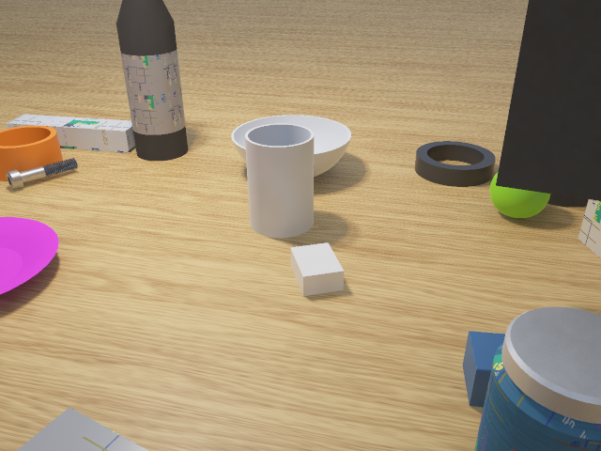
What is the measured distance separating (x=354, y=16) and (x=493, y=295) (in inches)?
65.18

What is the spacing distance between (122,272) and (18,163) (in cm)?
29.6

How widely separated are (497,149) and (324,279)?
45.6 centimetres

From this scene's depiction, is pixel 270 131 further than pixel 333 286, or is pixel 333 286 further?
pixel 270 131

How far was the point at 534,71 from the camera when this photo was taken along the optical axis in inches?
17.02

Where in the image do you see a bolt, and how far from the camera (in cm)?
(38, 173), 73.9 cm

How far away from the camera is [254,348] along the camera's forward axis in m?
0.459

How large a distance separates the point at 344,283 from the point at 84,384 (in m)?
0.245

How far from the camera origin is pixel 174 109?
2.593 feet

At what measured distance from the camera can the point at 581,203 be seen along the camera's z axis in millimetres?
674

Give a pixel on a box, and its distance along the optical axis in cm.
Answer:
(84, 132), 83.7 cm

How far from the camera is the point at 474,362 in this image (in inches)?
15.48

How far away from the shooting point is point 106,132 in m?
0.831

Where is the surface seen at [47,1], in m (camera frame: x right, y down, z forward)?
(-1.078, -0.954, 2.380)

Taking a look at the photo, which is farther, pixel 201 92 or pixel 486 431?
pixel 201 92

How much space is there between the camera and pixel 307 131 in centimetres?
61.1

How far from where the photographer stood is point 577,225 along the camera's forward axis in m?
0.637

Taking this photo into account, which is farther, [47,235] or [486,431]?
[47,235]

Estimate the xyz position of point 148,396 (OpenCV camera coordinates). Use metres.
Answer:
(-0.112, 0.126, 0.414)
